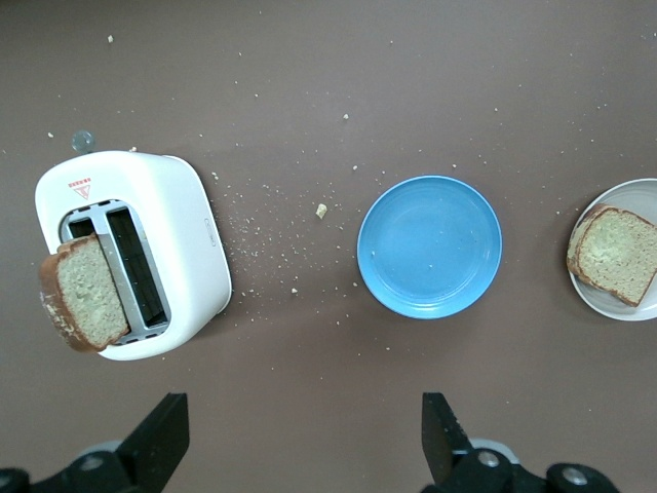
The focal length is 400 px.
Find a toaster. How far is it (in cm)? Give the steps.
Pixel: (145, 204)
Edge pixels: (103, 151), (170, 350)
Size in pixels = √((170 − 103)² + (350 − 151)²) = 210 px
Real size ≈ 21.6 cm
Distance = focal length × real size / size in pixels = 400 × 21.6 / 210 = 41.1 cm
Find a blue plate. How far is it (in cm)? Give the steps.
Pixel: (429, 238)
Edge pixels: (357, 247), (501, 247)
Size in pixels = 501 − 357 = 144 px
Real size ≈ 19.7 cm
Distance = focal length × real size / size in pixels = 400 × 19.7 / 144 = 54.7 cm
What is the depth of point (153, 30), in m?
0.52
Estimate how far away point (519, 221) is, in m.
0.56
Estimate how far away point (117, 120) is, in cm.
54.2
